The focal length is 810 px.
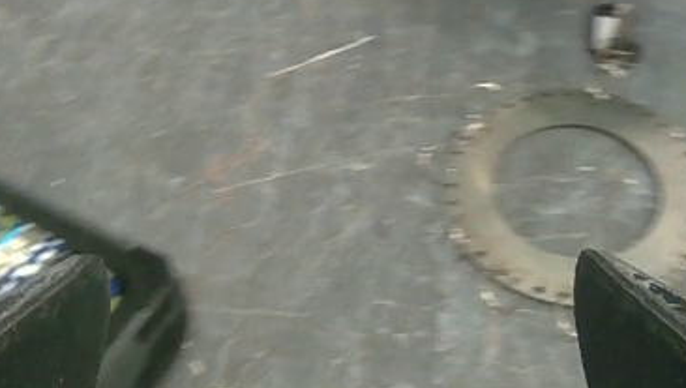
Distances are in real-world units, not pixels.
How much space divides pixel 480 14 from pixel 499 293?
0.199 metres

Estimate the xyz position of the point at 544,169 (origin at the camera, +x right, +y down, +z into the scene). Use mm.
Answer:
(108, -13, 434)

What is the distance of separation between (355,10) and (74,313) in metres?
0.414

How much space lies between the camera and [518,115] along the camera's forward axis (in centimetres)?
45.8

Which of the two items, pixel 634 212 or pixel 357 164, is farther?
pixel 357 164

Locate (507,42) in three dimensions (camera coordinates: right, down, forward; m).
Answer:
(0.100, -0.093, 0.492)

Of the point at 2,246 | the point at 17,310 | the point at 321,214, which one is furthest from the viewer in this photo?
the point at 321,214

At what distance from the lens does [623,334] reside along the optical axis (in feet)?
0.412

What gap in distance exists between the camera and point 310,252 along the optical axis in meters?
0.418

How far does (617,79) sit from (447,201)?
0.432 feet

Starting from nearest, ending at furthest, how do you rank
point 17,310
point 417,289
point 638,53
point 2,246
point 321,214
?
point 17,310 < point 2,246 < point 417,289 < point 321,214 < point 638,53

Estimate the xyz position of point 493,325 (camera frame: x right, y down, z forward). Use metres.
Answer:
(0.071, 0.062, 0.385)

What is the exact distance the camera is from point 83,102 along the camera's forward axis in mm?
493

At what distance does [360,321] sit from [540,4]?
24.5 centimetres

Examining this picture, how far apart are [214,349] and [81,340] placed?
0.843 feet

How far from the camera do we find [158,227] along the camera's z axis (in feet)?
1.425

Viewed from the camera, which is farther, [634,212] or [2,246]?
[634,212]

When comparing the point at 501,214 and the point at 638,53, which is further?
the point at 638,53

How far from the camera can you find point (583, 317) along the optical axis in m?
0.146

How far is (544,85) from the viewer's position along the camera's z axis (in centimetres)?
46.9

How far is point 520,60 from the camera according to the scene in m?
0.482

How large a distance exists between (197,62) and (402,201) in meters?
0.167

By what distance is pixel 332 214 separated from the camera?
1.410 ft
